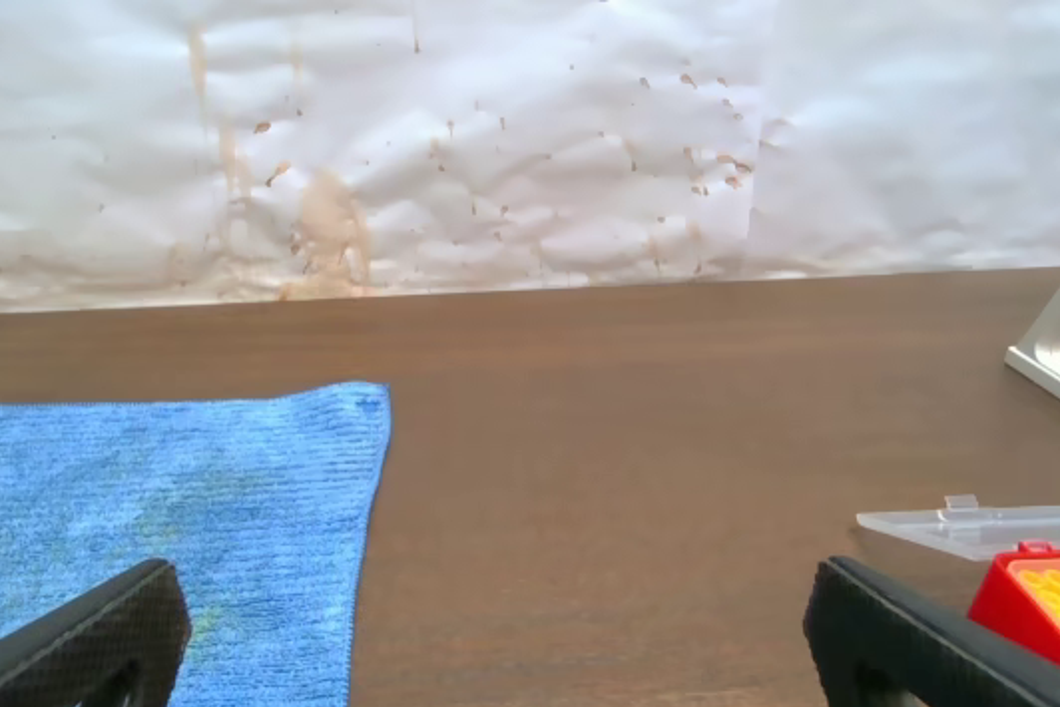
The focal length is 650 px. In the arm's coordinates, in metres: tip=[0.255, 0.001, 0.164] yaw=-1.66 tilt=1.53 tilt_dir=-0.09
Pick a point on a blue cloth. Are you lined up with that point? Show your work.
Blue cloth: pixel (76, 488)
Spot straight below the gripper: below the image
Error right in the image ≈ -0.265 m
Error up in the image ≈ 0.223 m
Image right, in the arm's axes = (cos(yaw), sin(yaw)) = (cos(-1.66), sin(-1.66)) = (-0.089, -0.996)
Image up, in the arm's axes = (-sin(yaw), cos(yaw)) = (0.996, -0.089)
Move = error right × image right + error up × image up = -0.265 × (-0.089, -0.996) + 0.223 × (0.996, -0.089) = (0.246, 0.244) m
New position = tip + move = (0.255, 0.001) + (0.246, 0.244) = (0.501, 0.245) m
Length of the move = √(0.246² + 0.244²) = 0.346 m
Lined up (within 0.02 m)? 0.346 ≥ 0.02, so no
